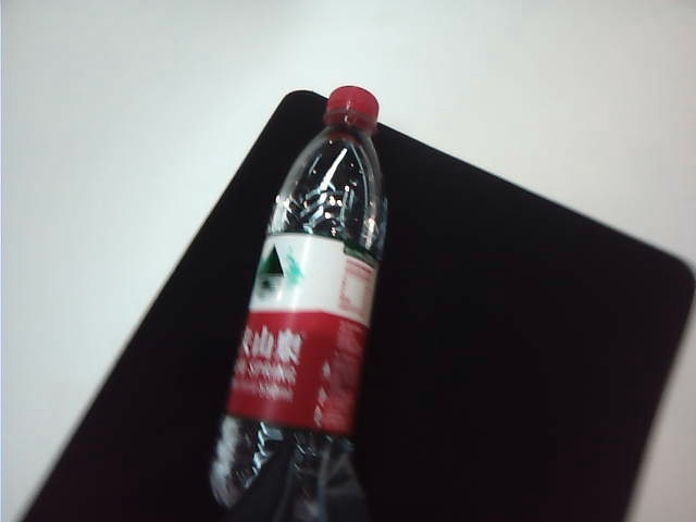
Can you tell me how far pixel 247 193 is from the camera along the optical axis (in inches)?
12.41

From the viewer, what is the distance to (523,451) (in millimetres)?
264

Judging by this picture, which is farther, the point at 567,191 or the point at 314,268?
the point at 567,191

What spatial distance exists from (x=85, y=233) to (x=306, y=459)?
0.20 metres

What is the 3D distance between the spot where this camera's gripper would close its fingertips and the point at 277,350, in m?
0.13

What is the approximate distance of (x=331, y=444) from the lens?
22.1 centimetres

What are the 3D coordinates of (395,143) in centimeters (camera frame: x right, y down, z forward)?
(2.5, -7.9, 32.6)

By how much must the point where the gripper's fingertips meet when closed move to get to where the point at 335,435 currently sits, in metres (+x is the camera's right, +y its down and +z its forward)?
(0.000, 0.040, 0.127)

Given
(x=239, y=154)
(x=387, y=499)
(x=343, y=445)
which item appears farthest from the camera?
(x=239, y=154)

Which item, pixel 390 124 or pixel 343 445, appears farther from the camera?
pixel 390 124

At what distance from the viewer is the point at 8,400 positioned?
28.1 cm

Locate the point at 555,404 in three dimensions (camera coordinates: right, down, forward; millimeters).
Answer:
(108, 78, 271)

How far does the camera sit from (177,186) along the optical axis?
0.32m

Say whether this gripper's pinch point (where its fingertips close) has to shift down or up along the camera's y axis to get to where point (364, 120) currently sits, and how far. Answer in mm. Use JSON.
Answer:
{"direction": "up", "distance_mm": 120}

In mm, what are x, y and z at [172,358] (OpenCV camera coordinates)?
(-106, 55, 283)

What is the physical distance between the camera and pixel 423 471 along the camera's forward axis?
0.858 ft

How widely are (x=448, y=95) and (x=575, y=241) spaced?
5.15 inches

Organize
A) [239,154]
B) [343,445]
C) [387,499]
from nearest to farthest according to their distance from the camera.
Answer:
[343,445]
[387,499]
[239,154]

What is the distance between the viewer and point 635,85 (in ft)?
1.13

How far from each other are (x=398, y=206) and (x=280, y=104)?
0.11 metres

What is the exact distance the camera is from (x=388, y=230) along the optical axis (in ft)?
1.00

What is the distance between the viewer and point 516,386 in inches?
10.81

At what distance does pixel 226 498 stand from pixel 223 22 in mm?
316

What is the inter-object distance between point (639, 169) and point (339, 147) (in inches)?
7.92

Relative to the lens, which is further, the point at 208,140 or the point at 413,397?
the point at 208,140

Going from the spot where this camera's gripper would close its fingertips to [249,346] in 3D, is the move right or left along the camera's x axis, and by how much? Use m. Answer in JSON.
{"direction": "left", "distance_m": 0.042}

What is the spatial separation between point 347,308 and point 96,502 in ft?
0.56
